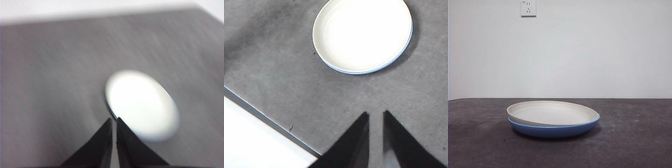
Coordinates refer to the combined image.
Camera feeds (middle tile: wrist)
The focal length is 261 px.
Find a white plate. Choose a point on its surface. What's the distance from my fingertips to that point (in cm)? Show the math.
Where the fingertips would meet: at (377, 120), depth: about 12.3 cm
White plate: at (361, 29), depth: about 54.6 cm
Forward = object depth - fingertip depth = 54.6 - 12.3 = 42.3 cm
Right of the fingertips: about -2.8 cm
Down from the fingertips: about -8.8 cm
Straight-line distance = sqrt(forward^2 + right^2 + down^2) = sqrt(42.3^2 + (-2.8)^2 + (-8.8)^2) = 43.3 cm
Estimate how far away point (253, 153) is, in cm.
46.3
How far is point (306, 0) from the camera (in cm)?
63.8
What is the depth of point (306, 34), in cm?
58.4
